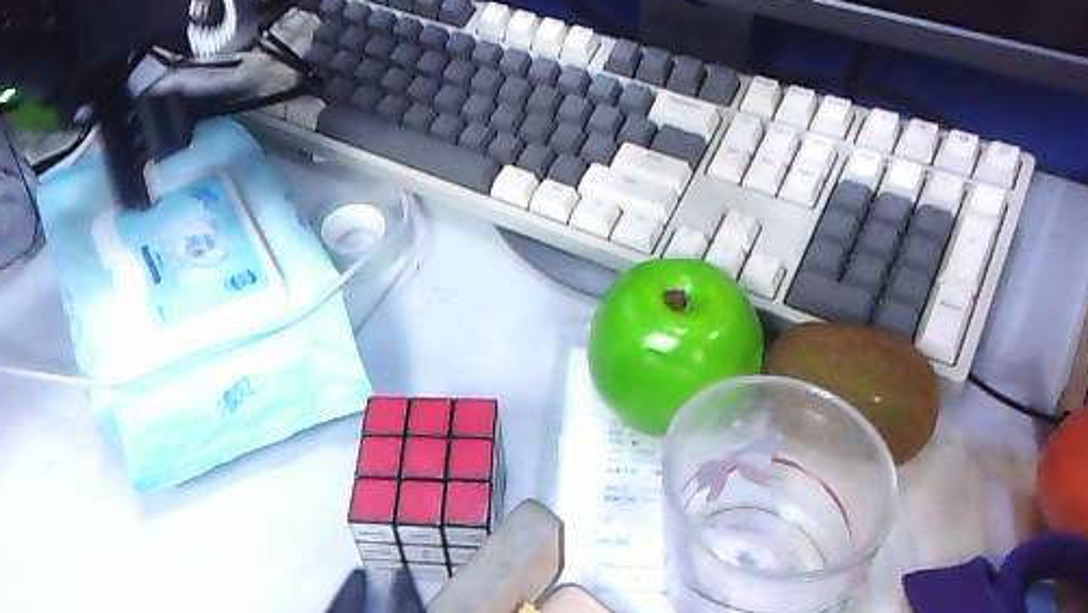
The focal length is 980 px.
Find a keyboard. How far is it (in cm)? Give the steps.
Position in the image: (620, 151)
Opposite edges: (277, 31), (1002, 268)
Span in pixels = √((1002 − 277)² + (268 − 31)²) = 763 px
Physical span ≈ 42.8 cm
Depth = focal length × physical span ÷ span in pixels = 980 × 42.8 ÷ 763 = 55.0 cm
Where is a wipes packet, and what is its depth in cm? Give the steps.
Position in the image: (205, 292)
Opposite edges: (75, 341), (328, 256)
Span in pixels = √((328 − 75)² + (341 − 256)²) = 267 px
Physical span ≈ 12.9 cm
Depth = focal length × physical span ÷ span in pixels = 980 × 12.9 ÷ 267 = 47.3 cm
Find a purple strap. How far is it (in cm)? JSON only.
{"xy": [971, 607], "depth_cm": 34.5}
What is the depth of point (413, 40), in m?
0.60
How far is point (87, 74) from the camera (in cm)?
43.2
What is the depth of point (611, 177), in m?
0.52
